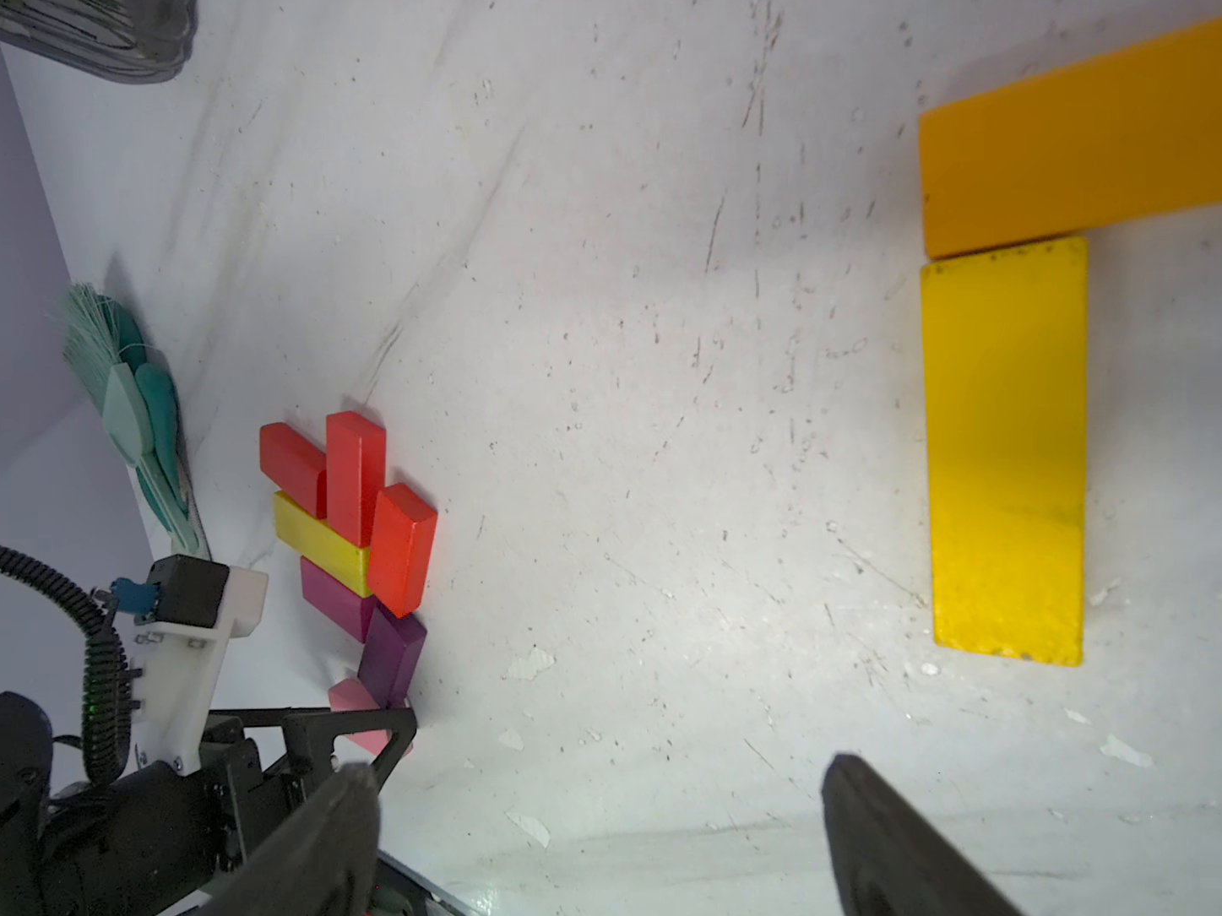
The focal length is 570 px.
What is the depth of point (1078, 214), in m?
0.114
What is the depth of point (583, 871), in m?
0.275
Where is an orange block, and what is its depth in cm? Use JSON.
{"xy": [1127, 121], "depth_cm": 10.7}
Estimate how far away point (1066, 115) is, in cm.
11.2
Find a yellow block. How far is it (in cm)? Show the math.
Location: (1007, 454)
Opposite edges: (1001, 656), (1005, 250)
Span in the image = √((1005 − 1001)² + (656 − 250)²) = 406 px
True span ≈ 8.9 cm
Depth = focal length × true span / span in the image = 570 × 8.9 / 406 = 12.5 cm
